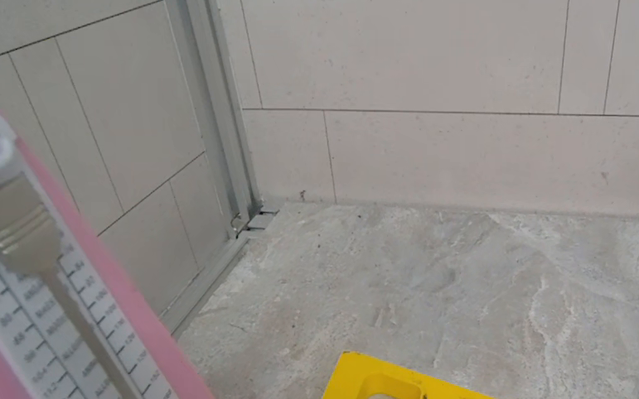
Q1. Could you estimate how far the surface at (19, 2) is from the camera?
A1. Approx. 0.356 meters.

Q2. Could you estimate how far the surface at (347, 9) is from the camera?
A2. Approx. 0.497 meters.

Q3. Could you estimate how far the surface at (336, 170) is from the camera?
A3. Approx. 0.552 meters.

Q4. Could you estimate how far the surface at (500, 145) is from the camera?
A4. Approx. 0.486 meters.

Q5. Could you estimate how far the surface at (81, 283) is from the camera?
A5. Approx. 0.165 meters.

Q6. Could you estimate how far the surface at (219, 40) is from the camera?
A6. Approx. 0.500 meters.

